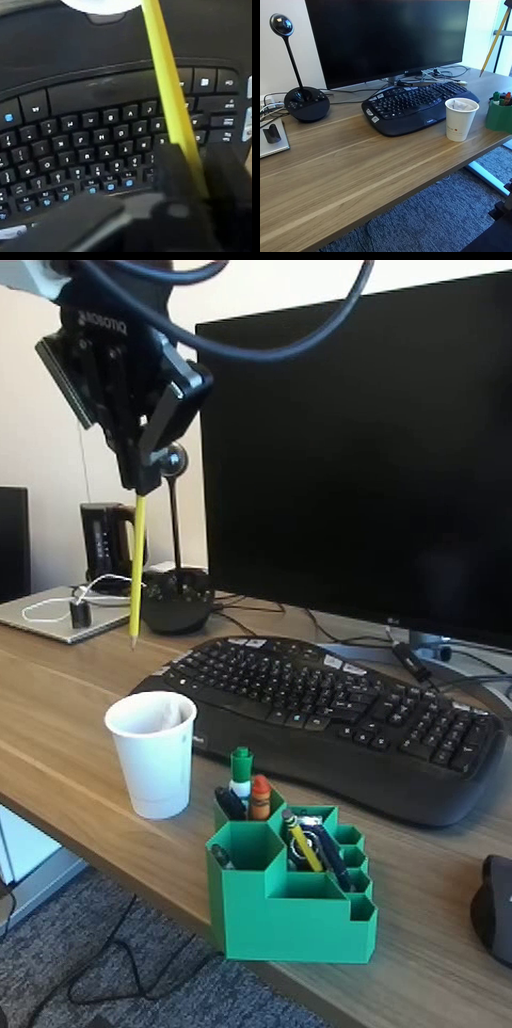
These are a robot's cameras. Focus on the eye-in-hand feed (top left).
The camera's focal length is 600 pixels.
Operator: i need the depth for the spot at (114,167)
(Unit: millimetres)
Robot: Maybe 562 mm.
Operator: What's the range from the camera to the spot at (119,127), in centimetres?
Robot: About 54.3 cm.
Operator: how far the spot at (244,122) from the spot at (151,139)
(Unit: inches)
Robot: It's about 3.8 in.
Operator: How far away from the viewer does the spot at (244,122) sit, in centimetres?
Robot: Around 59.7 cm.
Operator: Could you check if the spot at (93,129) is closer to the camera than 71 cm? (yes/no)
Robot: yes
